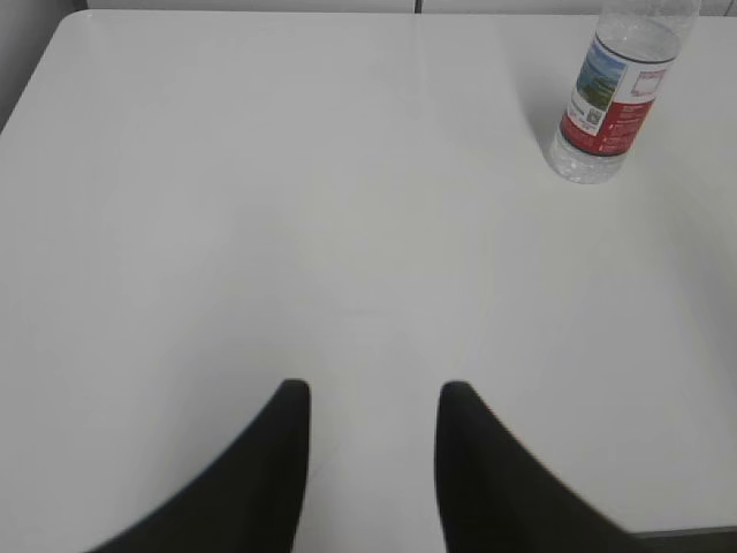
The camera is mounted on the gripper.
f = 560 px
how far away is the spot at (187, 134) from the camera in this shot
Answer in meters. Roughly is fine. Digits only.
Answer: 0.52
Which of the spot at (213, 224) and the spot at (614, 486) is at the greater distance from the camera?
Answer: spot at (213, 224)
For this image, determine the depth of the spot at (603, 202). Answer in meters. Roughly is fine. Digits only.
Answer: 0.48
Which one is closer up, the spot at (717, 461) or the spot at (678, 297)?
Answer: spot at (717, 461)
Along the viewing direction, how far away is the spot at (655, 17) in meters? Roughly is fine. Digits only.
Answer: 0.38
